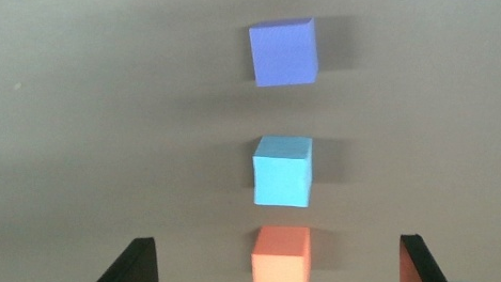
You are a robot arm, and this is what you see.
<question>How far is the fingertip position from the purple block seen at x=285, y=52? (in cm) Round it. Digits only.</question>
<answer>27</answer>
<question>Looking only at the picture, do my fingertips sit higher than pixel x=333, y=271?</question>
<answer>yes</answer>
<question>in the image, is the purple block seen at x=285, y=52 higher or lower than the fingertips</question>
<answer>higher</answer>
